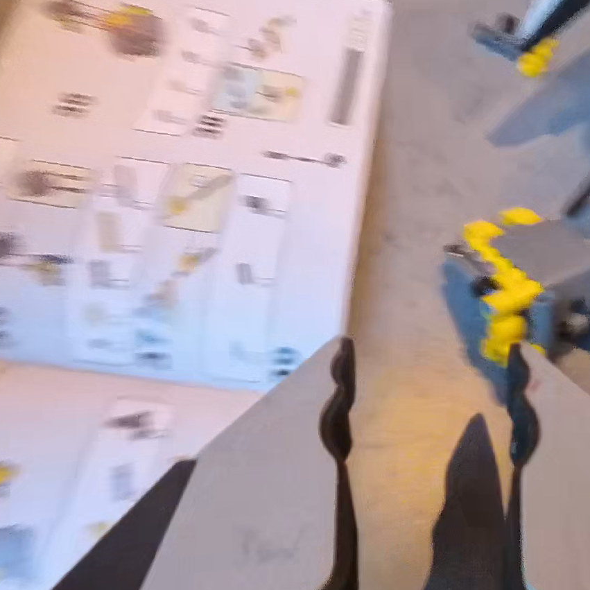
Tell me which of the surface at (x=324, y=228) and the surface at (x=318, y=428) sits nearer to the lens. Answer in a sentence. It's the surface at (x=318, y=428).
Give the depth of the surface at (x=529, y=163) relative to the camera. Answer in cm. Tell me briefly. Maybe 21.5 centimeters.
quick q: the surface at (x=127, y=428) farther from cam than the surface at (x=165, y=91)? no
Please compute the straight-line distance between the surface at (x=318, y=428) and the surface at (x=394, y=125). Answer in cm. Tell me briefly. Roughly 16.0 centimeters in a straight line.
